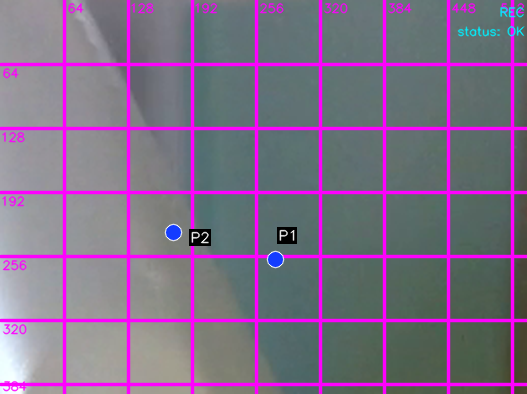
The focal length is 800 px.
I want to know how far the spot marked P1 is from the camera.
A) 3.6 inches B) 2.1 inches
A
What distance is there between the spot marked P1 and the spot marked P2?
0.5 inches
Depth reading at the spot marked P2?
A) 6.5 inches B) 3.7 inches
B
